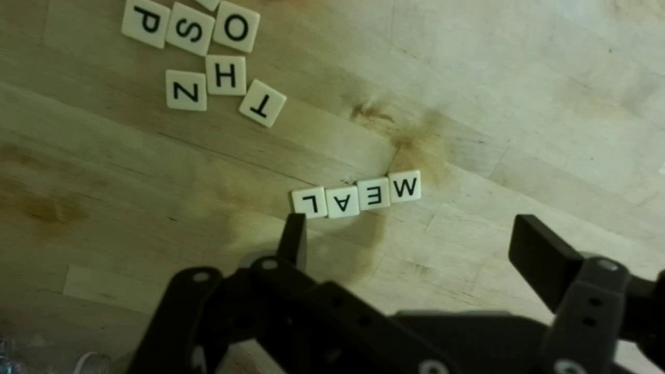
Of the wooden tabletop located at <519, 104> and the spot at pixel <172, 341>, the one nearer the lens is the spot at pixel <172, 341>.
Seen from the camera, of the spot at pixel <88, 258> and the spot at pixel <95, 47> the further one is the spot at pixel <88, 258>.
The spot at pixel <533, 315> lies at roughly 11 in from the camera.
